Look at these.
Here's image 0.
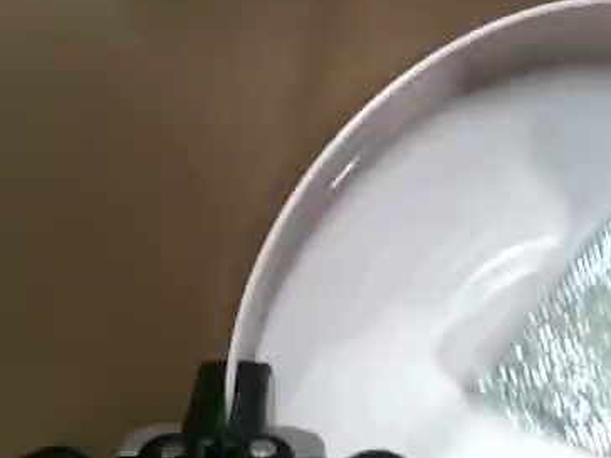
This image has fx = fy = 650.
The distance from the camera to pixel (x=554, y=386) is 0.182m.
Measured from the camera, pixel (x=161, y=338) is 0.161m away.
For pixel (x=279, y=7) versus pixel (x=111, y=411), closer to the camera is pixel (x=279, y=7).
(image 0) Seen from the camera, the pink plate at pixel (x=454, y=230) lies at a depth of 0.165m.
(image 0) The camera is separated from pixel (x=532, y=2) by 0.157m.
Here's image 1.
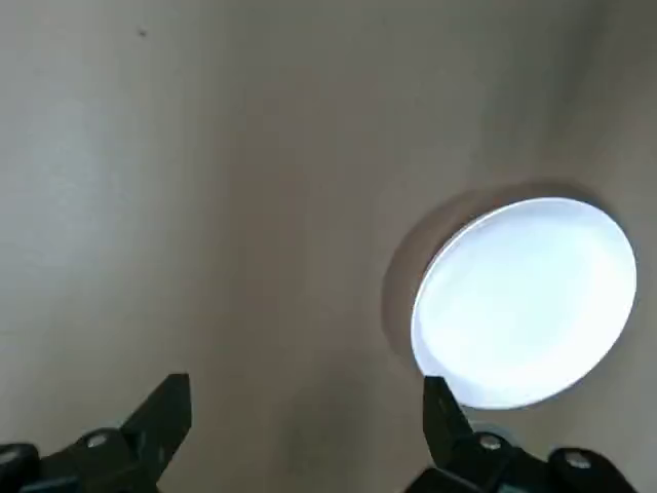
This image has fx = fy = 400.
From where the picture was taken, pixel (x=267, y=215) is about 0.280m away.
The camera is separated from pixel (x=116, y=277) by 0.282m.
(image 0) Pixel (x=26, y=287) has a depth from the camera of 0.149m.
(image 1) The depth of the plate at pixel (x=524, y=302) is 0.332m.
